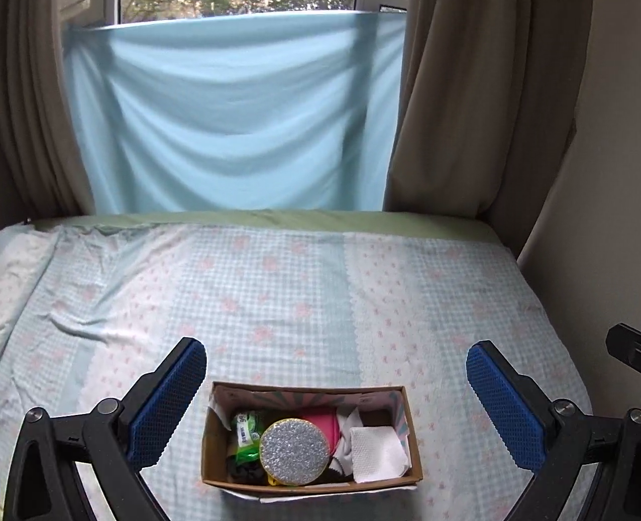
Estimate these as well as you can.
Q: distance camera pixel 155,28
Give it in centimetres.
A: approx. 70.6 cm
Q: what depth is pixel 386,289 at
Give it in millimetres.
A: approx. 744 mm
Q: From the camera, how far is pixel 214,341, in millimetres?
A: approx. 620 mm
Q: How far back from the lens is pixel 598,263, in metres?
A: approx. 0.622 m
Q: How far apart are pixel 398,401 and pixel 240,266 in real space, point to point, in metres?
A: approx. 0.505 m
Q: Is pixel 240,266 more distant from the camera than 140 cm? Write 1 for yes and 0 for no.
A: 0
